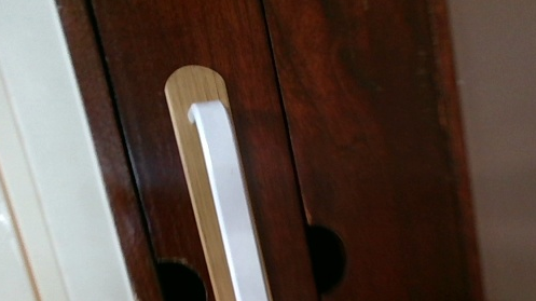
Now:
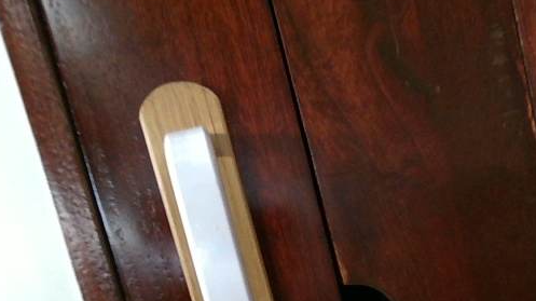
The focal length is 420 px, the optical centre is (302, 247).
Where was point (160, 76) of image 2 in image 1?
[180, 59]
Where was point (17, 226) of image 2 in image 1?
[64, 166]
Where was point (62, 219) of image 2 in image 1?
[100, 163]
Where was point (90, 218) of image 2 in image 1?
[122, 163]
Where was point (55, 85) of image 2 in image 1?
[99, 59]
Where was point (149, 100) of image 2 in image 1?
[173, 77]
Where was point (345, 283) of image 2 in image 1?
[309, 224]
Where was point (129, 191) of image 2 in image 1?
[153, 145]
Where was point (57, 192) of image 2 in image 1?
[98, 142]
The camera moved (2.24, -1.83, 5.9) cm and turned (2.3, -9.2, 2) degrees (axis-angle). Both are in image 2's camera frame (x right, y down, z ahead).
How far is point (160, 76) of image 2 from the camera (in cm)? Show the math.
Match in image 1: (180, 59)
Lens distortion: small
With the camera's turn undone = (180, 59) rotated by (-2.3, 9.2, -2) degrees = (246, 88)
Parallax in x = 246 - 160 = 86 px
Pixels from centre = 246 - 302 = -56 px
Depth = (focal length * move right - pixels from centre * move ahead) / parallax = (420 * 2.24 - (-56) * 5.9) / 86 = (940.8 - (-330.4)) / 86 = 1271.2 / 86 = 14.8 cm
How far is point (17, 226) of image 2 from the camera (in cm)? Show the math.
Match in image 1: (64, 166)
Lens distortion: small
With the camera's turn undone = (64, 166) rotated by (-2.3, 9.2, -2) degrees = (145, 195)
Parallax in x = 145 - 17 = 128 px
Pixels from centre = 145 - 302 = -157 px
Depth = (focal length * move right - pixels from centre * move ahead) / parallax = (420 * 2.24 - (-157) * 5.9) / 128 = (940.8 - (-926.3)) / 128 = 1867.1 / 128 = 14.6 cm
